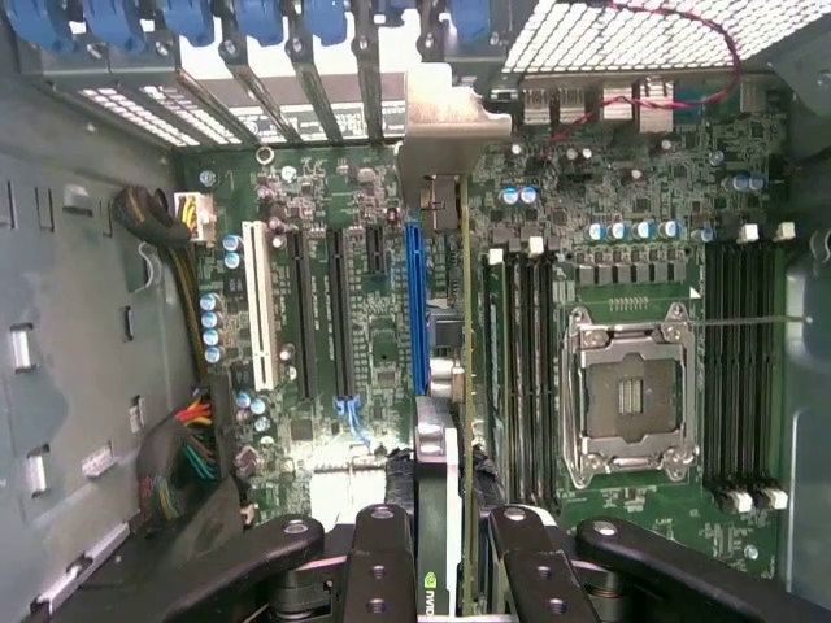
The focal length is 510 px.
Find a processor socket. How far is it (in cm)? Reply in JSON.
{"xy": [627, 373], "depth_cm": 28.1}
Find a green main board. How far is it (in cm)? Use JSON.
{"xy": [307, 444], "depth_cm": 27.9}
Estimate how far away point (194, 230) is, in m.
0.240
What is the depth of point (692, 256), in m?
0.278
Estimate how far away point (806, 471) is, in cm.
27.8
